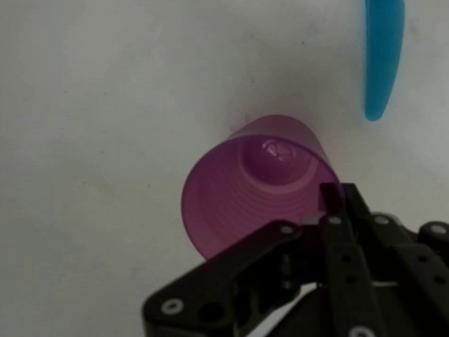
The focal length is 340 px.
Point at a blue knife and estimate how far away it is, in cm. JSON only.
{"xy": [383, 61], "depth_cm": 20.6}
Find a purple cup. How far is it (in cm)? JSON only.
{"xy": [252, 187], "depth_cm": 21.9}
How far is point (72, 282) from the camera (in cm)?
28.6
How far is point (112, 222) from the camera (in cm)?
25.9
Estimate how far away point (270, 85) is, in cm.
21.5
